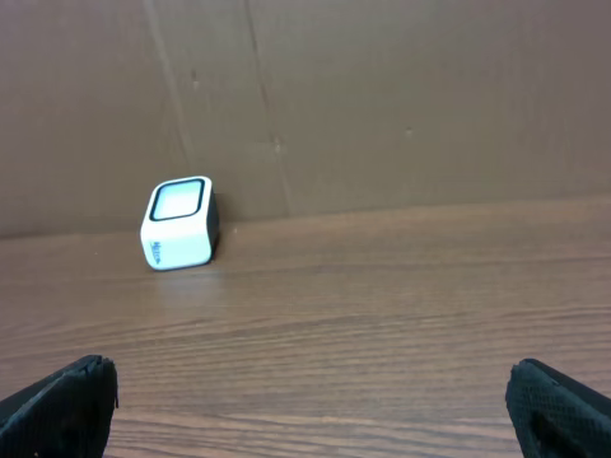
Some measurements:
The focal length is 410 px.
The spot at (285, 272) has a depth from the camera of 51.2 cm.
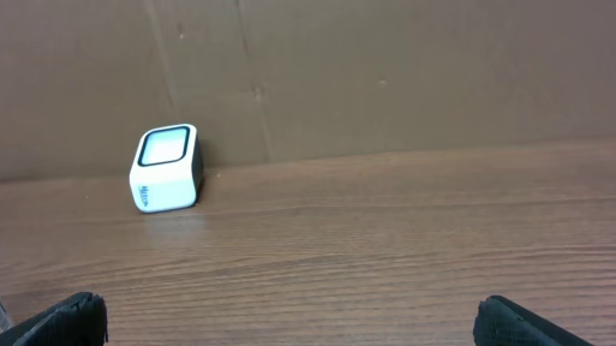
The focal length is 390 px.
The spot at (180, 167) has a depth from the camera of 53.5 cm.
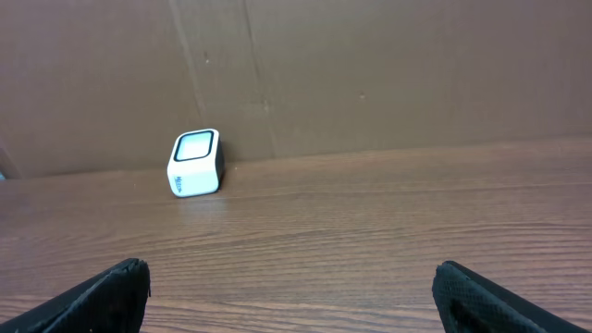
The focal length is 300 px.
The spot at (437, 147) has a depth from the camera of 59.4 cm.
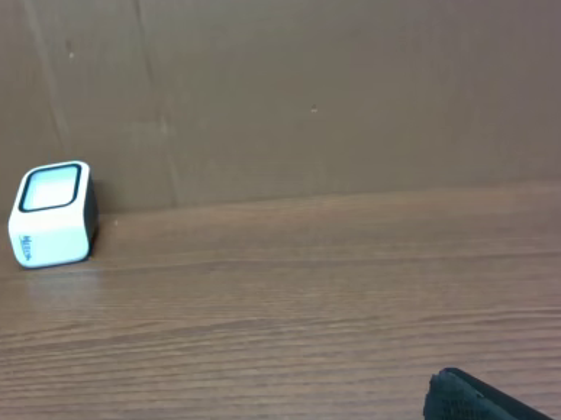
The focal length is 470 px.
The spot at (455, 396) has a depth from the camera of 9.0 cm.
